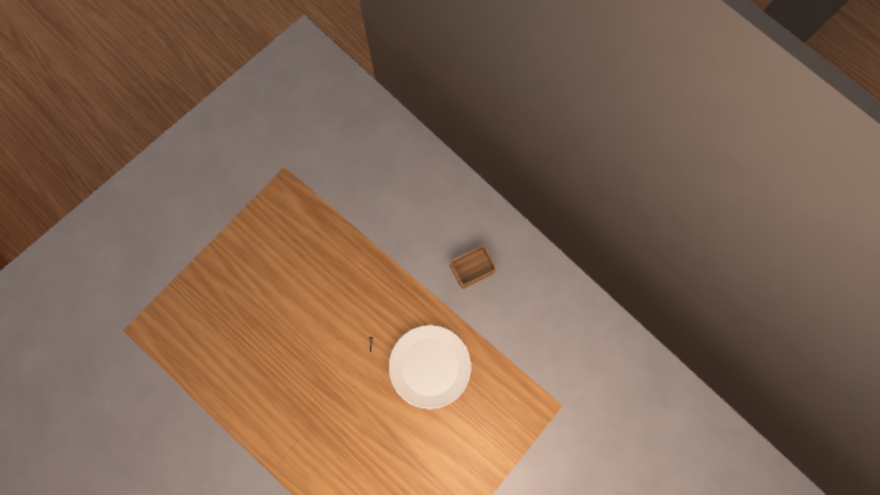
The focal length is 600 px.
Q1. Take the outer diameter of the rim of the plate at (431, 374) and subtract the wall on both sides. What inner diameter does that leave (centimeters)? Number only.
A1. 13.9

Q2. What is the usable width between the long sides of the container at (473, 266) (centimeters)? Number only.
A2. 4.6

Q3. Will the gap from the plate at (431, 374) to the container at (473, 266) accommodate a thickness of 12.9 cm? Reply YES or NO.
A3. NO

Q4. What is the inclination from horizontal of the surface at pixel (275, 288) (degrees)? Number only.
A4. 0

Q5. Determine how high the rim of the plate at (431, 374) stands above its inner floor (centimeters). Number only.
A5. 1.3

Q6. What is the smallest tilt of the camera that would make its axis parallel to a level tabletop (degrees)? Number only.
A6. 76

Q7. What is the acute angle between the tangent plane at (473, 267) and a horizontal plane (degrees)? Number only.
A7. 0

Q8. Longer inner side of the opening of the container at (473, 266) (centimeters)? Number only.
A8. 6.5

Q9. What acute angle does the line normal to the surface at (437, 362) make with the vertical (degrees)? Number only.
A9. 0

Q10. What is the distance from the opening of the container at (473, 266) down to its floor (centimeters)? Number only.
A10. 2.4

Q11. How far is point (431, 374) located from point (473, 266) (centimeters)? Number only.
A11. 20.9

